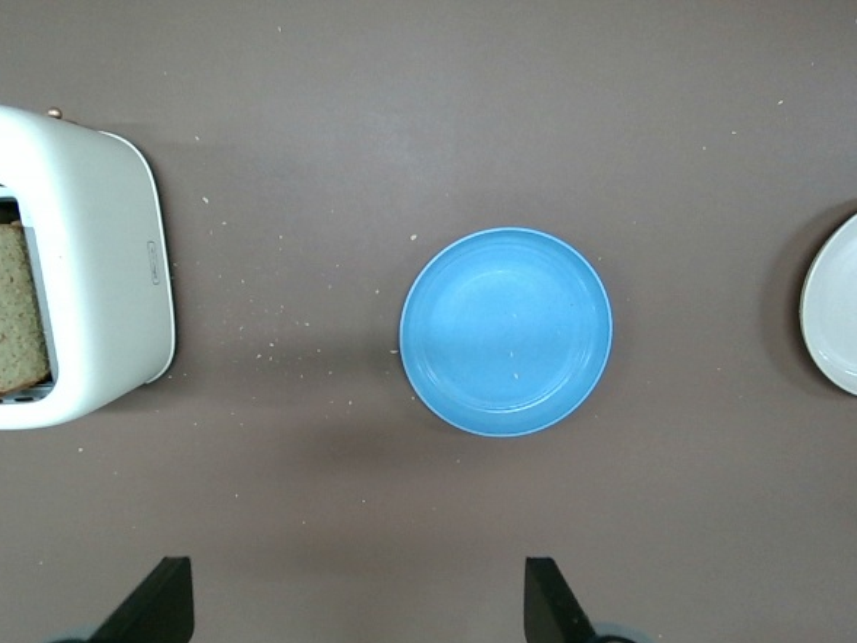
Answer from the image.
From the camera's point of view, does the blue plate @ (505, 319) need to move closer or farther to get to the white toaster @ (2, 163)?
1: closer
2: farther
1

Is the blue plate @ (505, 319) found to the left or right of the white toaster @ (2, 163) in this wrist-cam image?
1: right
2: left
1

